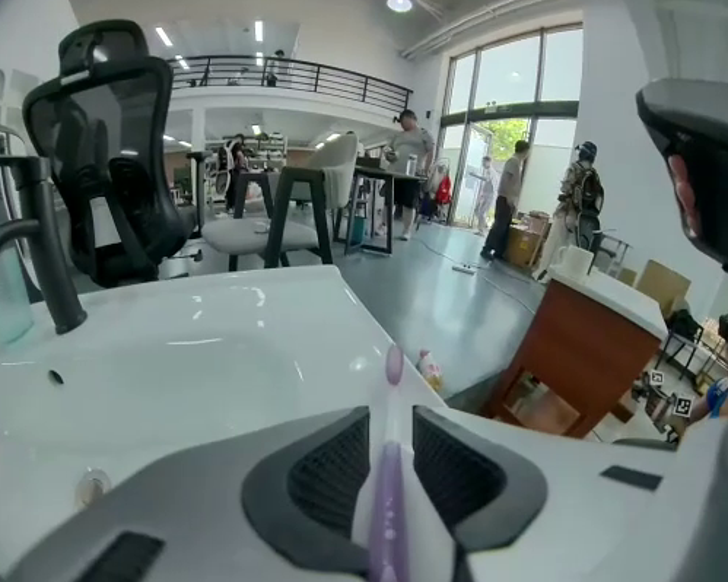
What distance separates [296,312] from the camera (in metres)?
0.23

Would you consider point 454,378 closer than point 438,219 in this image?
Yes

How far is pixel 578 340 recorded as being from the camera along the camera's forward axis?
490 millimetres

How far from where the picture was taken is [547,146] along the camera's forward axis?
2.54m

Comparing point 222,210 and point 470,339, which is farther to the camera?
point 222,210

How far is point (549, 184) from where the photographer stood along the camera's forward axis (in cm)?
264.7

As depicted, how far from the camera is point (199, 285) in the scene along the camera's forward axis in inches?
9.83

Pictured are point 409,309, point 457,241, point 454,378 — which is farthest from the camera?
point 457,241

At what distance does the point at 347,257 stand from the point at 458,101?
16.338 feet

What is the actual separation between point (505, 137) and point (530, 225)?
7.191 ft

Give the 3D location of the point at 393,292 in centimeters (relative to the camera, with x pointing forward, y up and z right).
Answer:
(137.2, -0.9, 18.3)

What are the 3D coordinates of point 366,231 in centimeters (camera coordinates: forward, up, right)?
(236.4, 65.4, 2.5)

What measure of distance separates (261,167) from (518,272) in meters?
5.44

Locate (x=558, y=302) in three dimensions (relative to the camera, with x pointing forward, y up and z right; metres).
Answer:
(0.548, -0.032, 0.619)

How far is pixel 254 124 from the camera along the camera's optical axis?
422.0 centimetres

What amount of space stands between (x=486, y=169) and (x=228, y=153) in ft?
15.88

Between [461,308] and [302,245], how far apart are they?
1031 mm

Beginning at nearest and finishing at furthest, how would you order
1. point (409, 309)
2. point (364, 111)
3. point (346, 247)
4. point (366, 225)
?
point (409, 309) → point (346, 247) → point (366, 225) → point (364, 111)

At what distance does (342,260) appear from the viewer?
184.7 centimetres

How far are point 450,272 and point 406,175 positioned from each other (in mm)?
926

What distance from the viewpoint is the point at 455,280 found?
1.70 metres

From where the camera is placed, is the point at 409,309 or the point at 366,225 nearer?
the point at 409,309

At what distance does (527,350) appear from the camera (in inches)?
25.98
